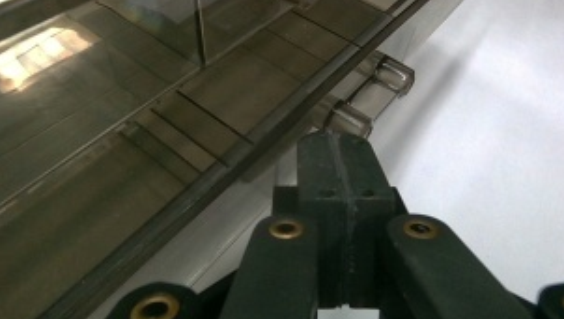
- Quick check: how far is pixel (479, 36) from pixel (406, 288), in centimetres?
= 21
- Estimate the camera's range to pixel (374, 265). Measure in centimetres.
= 8
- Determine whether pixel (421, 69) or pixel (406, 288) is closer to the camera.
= pixel (406, 288)
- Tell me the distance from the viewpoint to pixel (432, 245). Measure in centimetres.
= 7
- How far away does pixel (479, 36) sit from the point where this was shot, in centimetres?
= 22
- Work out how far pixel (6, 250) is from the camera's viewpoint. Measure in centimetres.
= 12
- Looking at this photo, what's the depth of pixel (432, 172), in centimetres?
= 17
